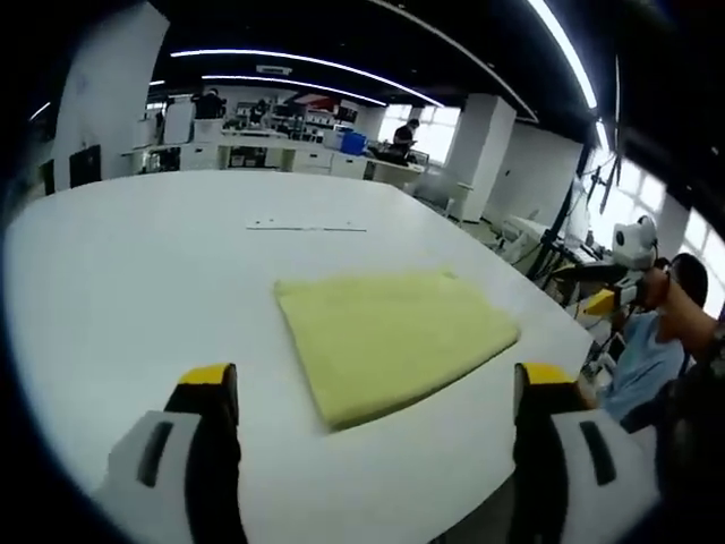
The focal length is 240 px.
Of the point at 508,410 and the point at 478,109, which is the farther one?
the point at 478,109

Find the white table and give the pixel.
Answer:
[147,282]

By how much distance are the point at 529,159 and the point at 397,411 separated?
5336 millimetres

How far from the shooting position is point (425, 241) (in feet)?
2.104

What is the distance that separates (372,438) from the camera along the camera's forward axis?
18.1 cm

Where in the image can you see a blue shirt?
[640,363]

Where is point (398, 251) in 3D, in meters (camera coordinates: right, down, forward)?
(0.055, -0.038, 0.544)

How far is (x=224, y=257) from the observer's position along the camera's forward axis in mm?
351

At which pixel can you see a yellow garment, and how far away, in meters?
(397, 338), 0.303 meters

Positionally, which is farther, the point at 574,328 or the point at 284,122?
the point at 284,122

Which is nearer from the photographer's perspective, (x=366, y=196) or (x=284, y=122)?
(x=366, y=196)

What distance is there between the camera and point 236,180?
71.6cm

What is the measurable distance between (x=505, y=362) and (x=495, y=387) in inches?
2.43

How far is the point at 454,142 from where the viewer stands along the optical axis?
4.047 meters

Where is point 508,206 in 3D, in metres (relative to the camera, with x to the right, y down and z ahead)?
(2.813, -1.271, 4.346)

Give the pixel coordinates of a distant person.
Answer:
(403, 134)

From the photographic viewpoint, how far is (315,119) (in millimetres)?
4718

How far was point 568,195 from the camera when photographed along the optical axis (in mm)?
655

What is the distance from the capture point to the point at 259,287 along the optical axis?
318 millimetres

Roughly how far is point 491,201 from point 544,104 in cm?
249.9

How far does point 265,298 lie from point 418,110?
6.663 m
